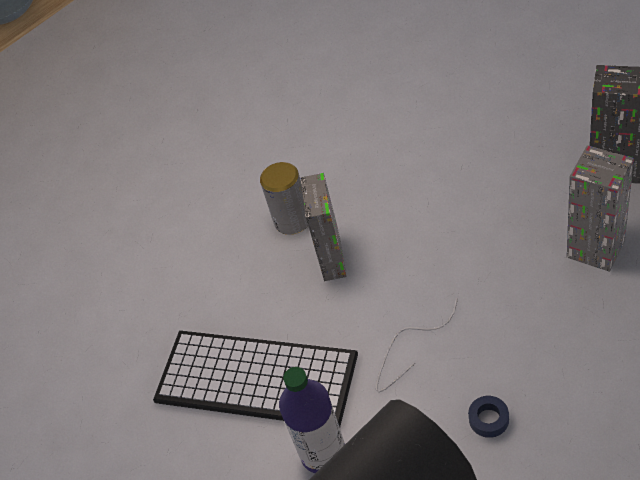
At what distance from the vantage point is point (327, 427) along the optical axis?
4.317 feet

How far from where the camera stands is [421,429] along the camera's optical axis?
2.685 feet

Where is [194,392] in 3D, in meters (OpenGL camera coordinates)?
(-0.195, -0.236, -1.509)

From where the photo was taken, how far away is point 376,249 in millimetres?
1640

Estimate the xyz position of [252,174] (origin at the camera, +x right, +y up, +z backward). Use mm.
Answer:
(-125, 121, -1799)

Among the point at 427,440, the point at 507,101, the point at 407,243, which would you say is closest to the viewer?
the point at 427,440

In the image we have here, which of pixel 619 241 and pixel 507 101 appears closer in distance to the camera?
pixel 619 241

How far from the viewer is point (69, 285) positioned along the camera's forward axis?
1.708 m

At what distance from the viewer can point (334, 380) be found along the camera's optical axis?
1.475 m

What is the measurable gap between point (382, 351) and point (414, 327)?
0.210 feet

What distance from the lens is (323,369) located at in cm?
149.1

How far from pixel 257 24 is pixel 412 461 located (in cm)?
143.7

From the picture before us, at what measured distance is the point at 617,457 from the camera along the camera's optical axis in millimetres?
1341

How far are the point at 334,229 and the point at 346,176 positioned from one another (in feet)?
0.844

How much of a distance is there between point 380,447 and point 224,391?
71.4cm

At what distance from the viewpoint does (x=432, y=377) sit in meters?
1.469

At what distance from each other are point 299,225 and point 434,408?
16.41 inches

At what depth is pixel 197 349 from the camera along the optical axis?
1.557 m

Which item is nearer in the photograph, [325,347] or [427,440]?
[427,440]

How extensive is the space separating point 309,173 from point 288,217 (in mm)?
154

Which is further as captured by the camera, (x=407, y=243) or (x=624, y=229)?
(x=407, y=243)

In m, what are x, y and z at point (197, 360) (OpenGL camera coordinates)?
(-0.194, -0.191, -1.541)

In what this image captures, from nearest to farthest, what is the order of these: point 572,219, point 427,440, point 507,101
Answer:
point 427,440, point 572,219, point 507,101
